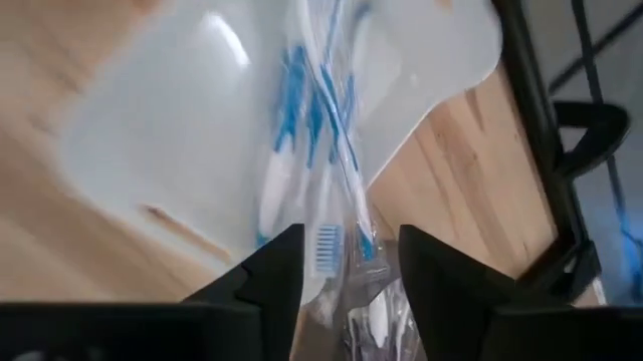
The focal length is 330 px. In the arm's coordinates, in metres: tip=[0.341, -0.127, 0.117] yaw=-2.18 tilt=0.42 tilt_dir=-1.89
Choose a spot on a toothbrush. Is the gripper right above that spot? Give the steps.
Toothbrush: pixel (282, 155)
Spot straight below the gripper: (281, 181)
Gap right in the picture ≈ 0.001 m
Gap up in the picture ≈ 0.014 m
Picture right, in the arm's axes = (cos(yaw), sin(yaw)) = (cos(-2.18), sin(-2.18)) = (-0.572, -0.820)
Picture up, in the arm's axes = (-sin(yaw), cos(yaw)) = (0.820, -0.572)
Move = gap right × picture right + gap up × picture up = 0.001 × (-0.572, -0.820) + 0.014 × (0.820, -0.572) = (0.011, -0.009) m
Target = tip + move = (0.341, -0.127) + (0.011, -0.009) = (0.352, -0.136) m
Distance to move = √(0.011² + (-0.009)²) = 0.014 m
Lined up (within 0.02 m)? 0.014 < 0.02, so yes
